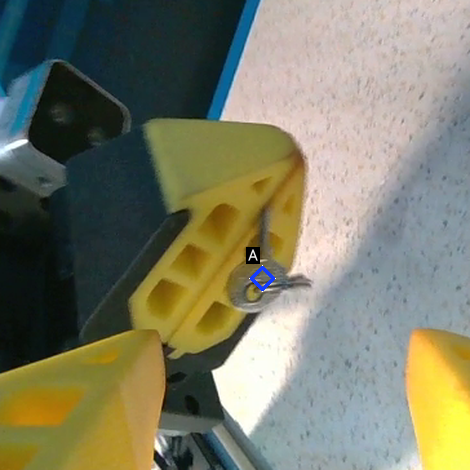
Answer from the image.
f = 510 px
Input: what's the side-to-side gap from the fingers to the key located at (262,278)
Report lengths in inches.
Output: 0.2 inches to the left
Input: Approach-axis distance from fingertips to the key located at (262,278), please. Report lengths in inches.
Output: Approx. 1.7 inches
